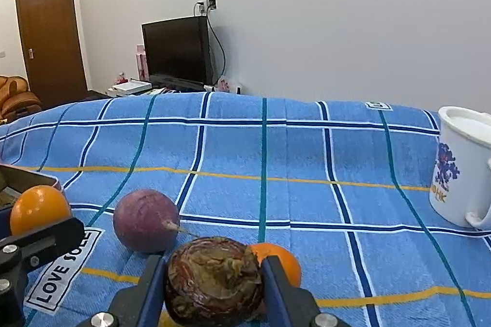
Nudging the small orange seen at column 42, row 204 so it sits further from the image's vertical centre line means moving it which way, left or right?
Left

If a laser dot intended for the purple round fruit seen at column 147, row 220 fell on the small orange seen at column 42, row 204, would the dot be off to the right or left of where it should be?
Left

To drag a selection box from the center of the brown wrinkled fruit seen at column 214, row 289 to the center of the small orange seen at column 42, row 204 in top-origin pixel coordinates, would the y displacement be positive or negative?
Negative

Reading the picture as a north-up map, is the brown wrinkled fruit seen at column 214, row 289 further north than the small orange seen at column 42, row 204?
No

